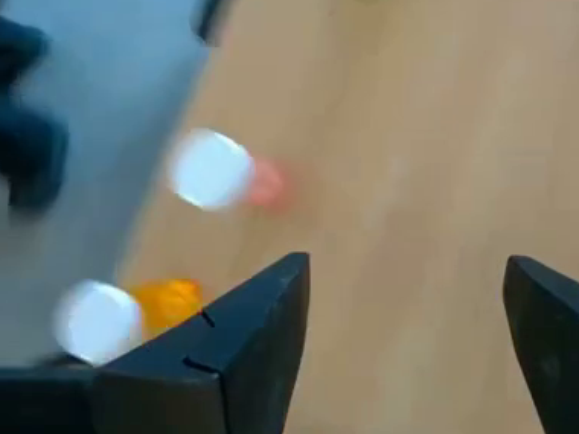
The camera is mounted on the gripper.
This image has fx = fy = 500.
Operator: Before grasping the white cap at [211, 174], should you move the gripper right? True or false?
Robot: false
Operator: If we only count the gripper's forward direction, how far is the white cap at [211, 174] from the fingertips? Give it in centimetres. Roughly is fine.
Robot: 7cm
